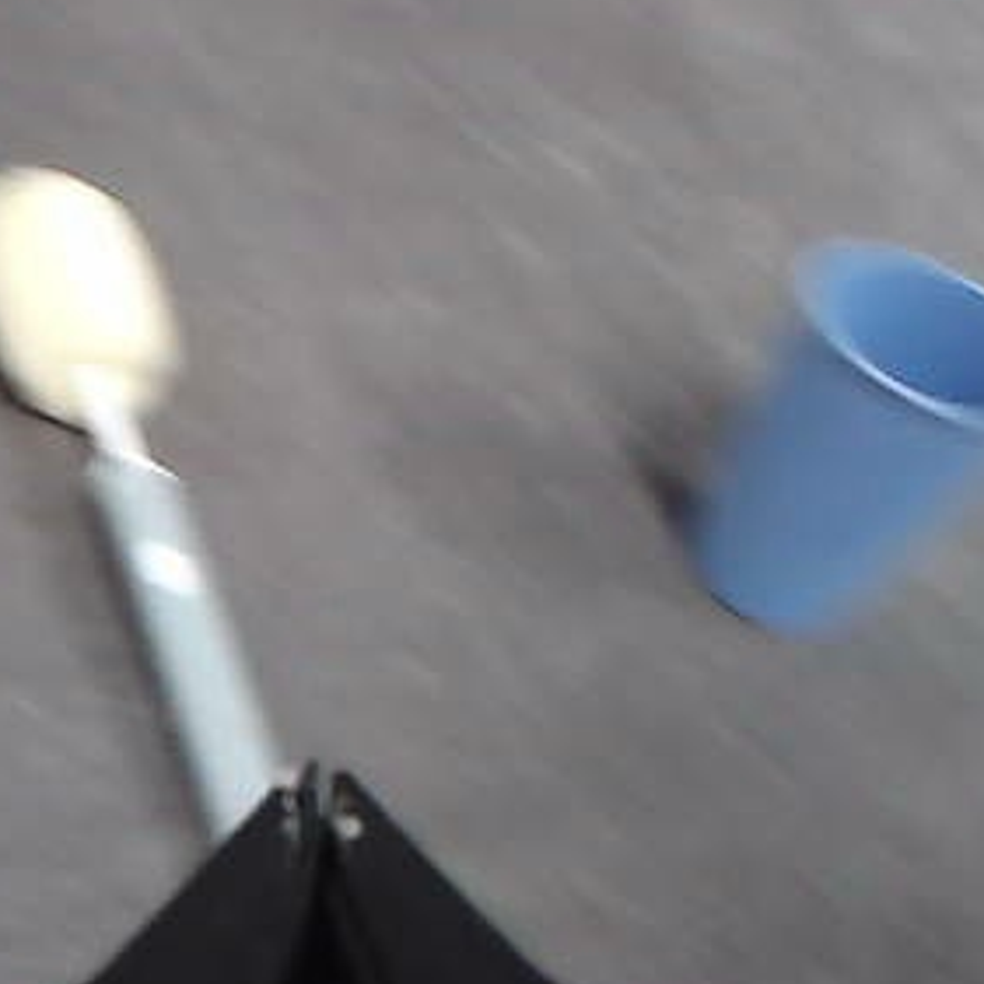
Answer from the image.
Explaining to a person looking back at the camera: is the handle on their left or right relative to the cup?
right
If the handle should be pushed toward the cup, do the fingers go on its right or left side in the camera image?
left
